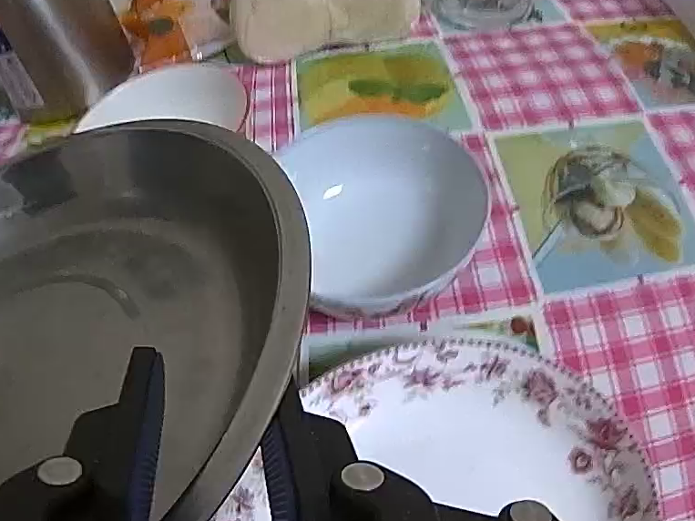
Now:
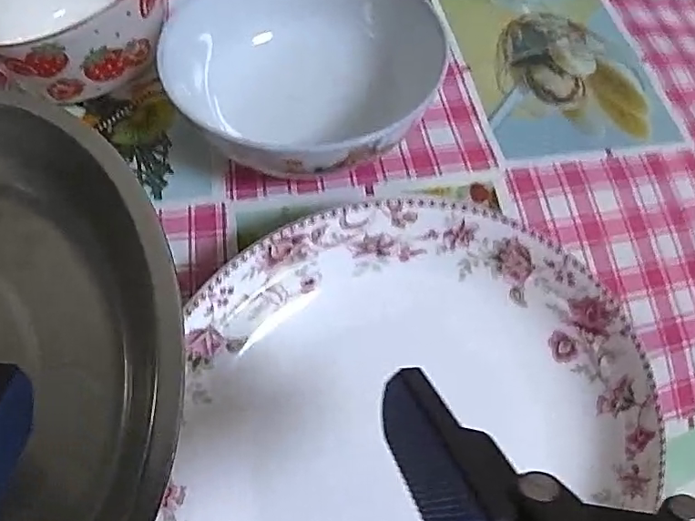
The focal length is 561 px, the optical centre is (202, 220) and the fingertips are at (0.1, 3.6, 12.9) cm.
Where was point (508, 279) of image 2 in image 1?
[535, 403]
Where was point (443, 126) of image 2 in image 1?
[491, 265]
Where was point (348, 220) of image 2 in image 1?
[399, 357]
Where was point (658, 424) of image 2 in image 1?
out of view
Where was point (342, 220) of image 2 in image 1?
[394, 357]
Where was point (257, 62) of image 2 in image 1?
[329, 214]
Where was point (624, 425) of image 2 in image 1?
out of view
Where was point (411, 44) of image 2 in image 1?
[459, 199]
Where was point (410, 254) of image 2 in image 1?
[451, 384]
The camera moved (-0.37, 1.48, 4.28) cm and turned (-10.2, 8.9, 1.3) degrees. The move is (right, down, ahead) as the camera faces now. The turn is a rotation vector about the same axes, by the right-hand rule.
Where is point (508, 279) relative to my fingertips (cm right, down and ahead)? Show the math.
In image 1: (535, 403)
Lens distortion: too large to triangulate
Estimated depth ≈ 18.1 cm
Right of the camera ≈ 11.1 cm
Down from the camera ≈ 2.1 cm
Offset = (right, down, depth) - fingertips = (11.1, 2.1, 18.1) - (0.1, 3.6, 12.9) = (11.0, -1.5, 5.2) cm
If I closed now, would that point be between the fingertips? no
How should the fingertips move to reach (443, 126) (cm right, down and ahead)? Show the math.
In image 1: (491, 265)
Lens distortion: too large to triangulate
Estimated depth ≈ 23.8 cm
Right of the camera ≈ 11.0 cm
Down from the camera ≈ -4.3 cm
Offset = (right, down, depth) - fingertips = (11.0, -4.3, 23.8) - (0.1, 3.6, 12.9) = (10.9, -7.9, 10.9) cm
If I closed now, would that point be between the fingertips? no
